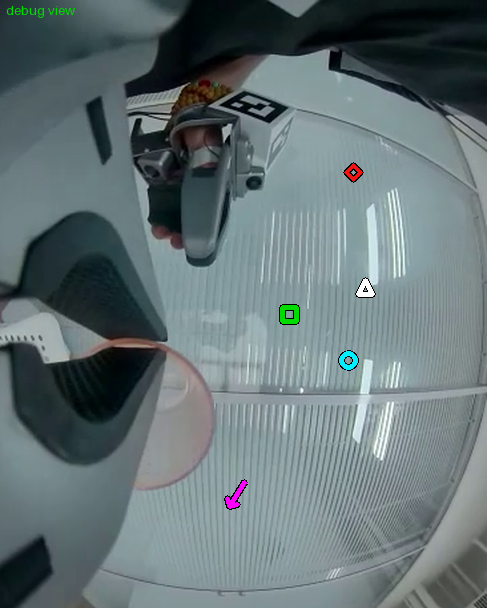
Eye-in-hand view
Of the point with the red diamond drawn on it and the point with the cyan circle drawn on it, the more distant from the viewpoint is the point with the red diamond drawn on it.
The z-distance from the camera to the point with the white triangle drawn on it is 59cm.
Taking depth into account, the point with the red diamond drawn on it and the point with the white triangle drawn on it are 45cm apart.
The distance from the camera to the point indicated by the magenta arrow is 47cm.
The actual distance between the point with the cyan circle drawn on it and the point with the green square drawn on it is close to 24cm.
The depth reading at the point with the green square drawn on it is 57cm.
